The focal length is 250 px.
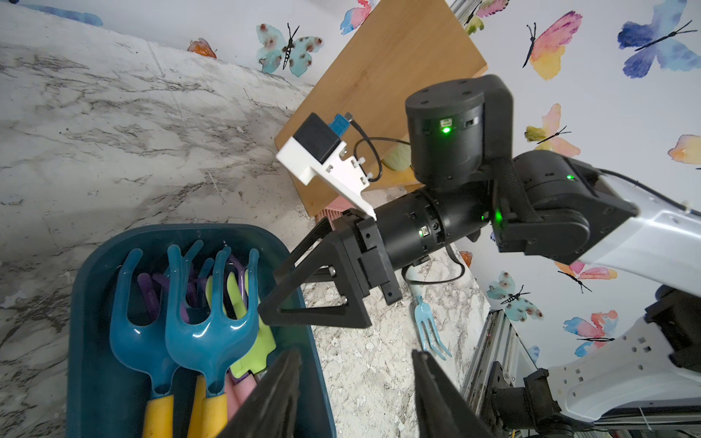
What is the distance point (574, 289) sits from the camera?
2.066 feet

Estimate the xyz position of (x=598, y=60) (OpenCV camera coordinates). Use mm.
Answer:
(513, -320, 514)

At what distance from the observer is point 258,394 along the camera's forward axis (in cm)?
6.9

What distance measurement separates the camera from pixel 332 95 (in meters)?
0.358

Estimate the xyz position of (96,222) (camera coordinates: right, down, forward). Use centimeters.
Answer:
(-24.7, -0.1, 23.5)

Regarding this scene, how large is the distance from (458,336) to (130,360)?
548mm

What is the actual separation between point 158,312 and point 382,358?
0.299 m

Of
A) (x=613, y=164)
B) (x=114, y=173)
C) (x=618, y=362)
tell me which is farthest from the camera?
(x=613, y=164)

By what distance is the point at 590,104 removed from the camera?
537 mm

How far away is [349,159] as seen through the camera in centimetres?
18.3

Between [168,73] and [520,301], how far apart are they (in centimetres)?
93.0

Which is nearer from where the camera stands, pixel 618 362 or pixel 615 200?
pixel 615 200

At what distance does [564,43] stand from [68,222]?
871 mm

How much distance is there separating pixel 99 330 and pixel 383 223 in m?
0.232

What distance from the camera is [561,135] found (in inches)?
22.81

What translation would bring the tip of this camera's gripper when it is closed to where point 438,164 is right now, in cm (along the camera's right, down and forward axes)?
(5.4, -8.5, 6.2)

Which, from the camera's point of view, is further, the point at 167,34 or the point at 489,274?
the point at 489,274

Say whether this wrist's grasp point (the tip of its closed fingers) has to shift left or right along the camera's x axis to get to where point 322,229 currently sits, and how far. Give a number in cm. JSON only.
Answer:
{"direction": "left", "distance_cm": 2.6}

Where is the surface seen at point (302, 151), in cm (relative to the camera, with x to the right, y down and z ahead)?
(-3.4, -4.5, 16.3)

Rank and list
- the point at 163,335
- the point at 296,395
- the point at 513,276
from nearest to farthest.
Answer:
the point at 296,395 < the point at 163,335 < the point at 513,276

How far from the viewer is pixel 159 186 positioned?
0.285 meters

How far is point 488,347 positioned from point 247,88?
2.464 feet

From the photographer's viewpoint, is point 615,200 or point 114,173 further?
point 114,173

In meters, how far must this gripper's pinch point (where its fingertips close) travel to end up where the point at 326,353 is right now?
0.260

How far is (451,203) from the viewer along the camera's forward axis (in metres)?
0.185

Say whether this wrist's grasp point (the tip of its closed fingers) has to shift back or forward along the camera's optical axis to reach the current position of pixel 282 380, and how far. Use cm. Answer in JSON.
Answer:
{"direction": "back", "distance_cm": 1.9}

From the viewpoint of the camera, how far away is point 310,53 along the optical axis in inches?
21.51
